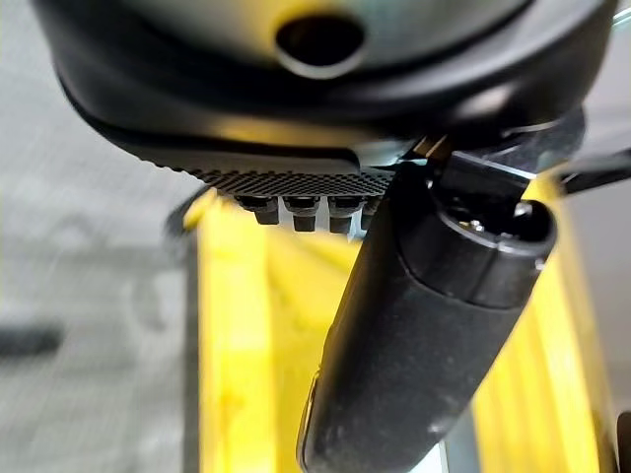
I'd like the distance from the camera to the point at (497, 87). Round it. Reply in plain English.
=> The point at (497, 87) lies at roughly 2 in from the camera.
quick q: the point at (26, 280) farther from cam than the point at (337, 396)?
=> Yes
Give me the direct distance from the point at (497, 87) to the point at (26, 280). Round it. Reply in plain English.
=> Taking depth into account, the point at (497, 87) and the point at (26, 280) are 26 in apart.
Is the point at (376, 370) nearer than 2 in to the camera or not?
=> No
Taking 7 in as the threshold, is the point at (352, 348) beyond it from the camera?
=> No
Give the depth of the point at (361, 281) relative to the camera. Round it. Reply in plain English.
=> Relative to the camera, the point at (361, 281) sits at a depth of 4 in.
